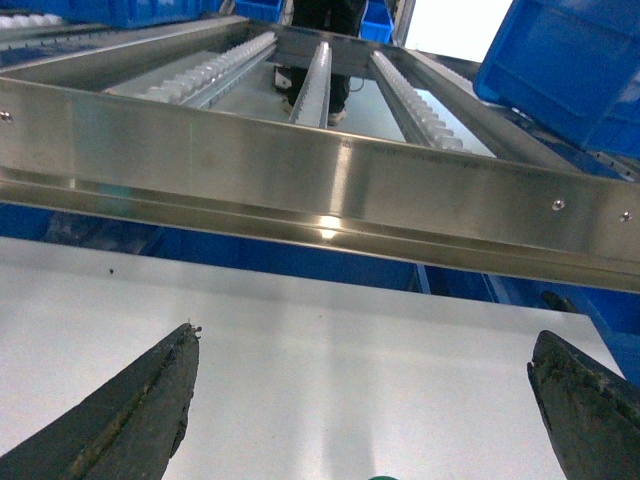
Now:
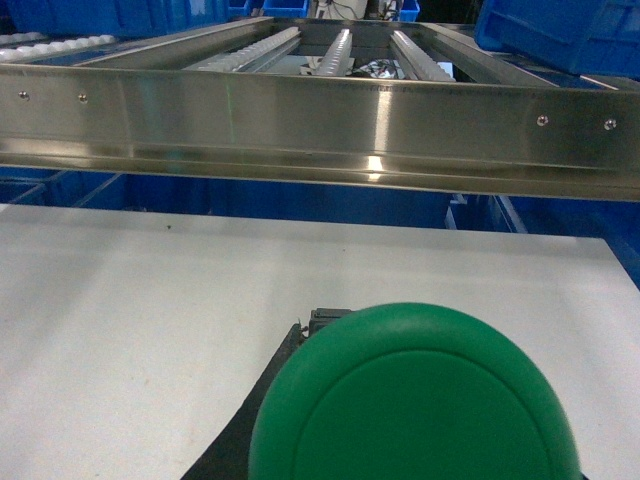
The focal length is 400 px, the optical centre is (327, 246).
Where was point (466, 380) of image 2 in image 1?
out of view
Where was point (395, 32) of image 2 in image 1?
[375, 53]
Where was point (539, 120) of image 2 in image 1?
[554, 204]
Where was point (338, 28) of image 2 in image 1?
[317, 40]
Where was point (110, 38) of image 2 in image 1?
[57, 19]
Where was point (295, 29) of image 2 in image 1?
[271, 35]
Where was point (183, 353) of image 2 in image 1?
hidden
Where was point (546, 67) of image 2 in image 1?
[551, 134]
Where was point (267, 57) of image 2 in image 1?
[242, 67]
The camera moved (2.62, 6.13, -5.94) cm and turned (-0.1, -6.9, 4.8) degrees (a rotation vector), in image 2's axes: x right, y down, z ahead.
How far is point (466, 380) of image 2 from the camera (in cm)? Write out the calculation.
Match in image 1: out of view, so can't triangulate
Estimated depth ≈ 6.3 cm
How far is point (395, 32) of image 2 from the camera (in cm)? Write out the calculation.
Match in image 1: (375, 53)
Lens distortion: small
Without the rotation = (375, 53) rotated by (0.1, 6.9, -4.8) degrees = (408, 43)
Parallax in x = 408 - 395 = 13 px
Pixels from centre = 408 - 327 = 81 px
Depth = (focal length · move right - pixels from centre · move ahead) / parallax = (400 · 2.62 - 81 · (-5.94)) / 13 = (1048 - (-481.14)) / 13 = 1529.14 / 13 = 117.6 cm
